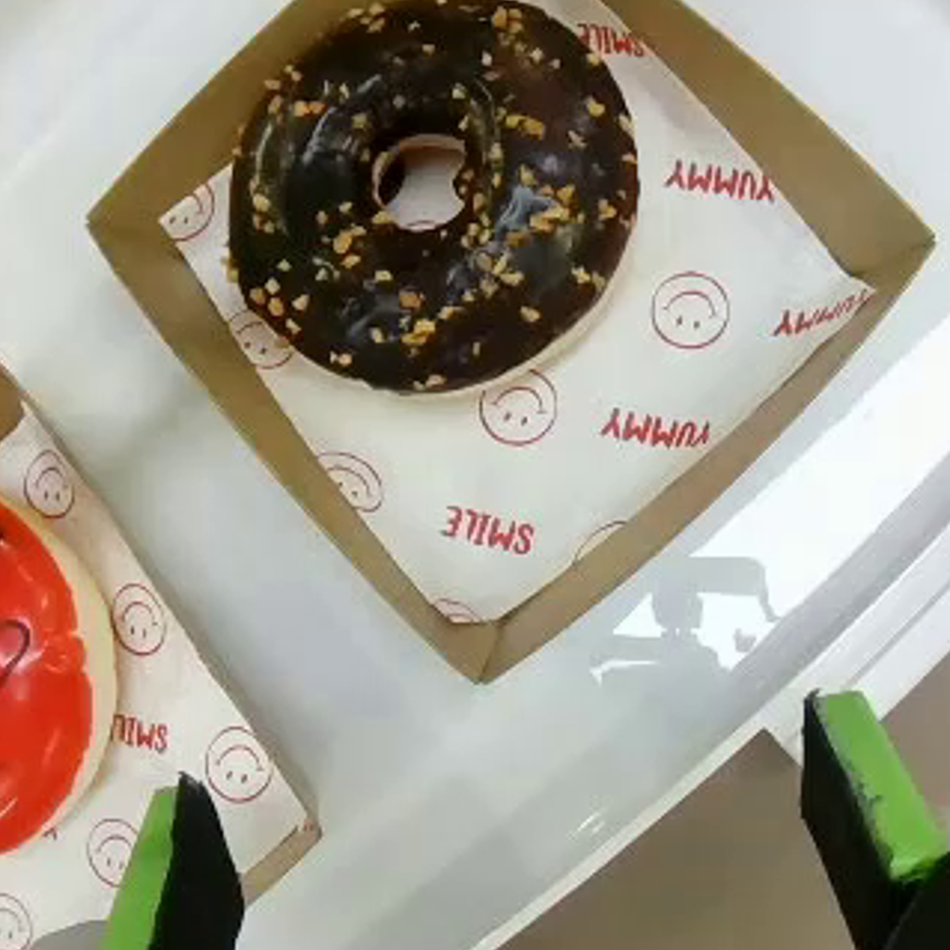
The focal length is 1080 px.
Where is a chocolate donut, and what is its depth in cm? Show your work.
Location: (403, 308)
Endpoints: (233, 177), (637, 206)
Size in pixels = sqrt((637 - 233)**2 + (206 - 177)**2) = 405 px
Physical size ~ 9.2 cm
Depth = focal length * physical size / size in pixels = 1080 * 9.2 / 405 = 24.5 cm
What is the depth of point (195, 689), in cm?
24.3
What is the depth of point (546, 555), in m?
0.240
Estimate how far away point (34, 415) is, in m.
0.265
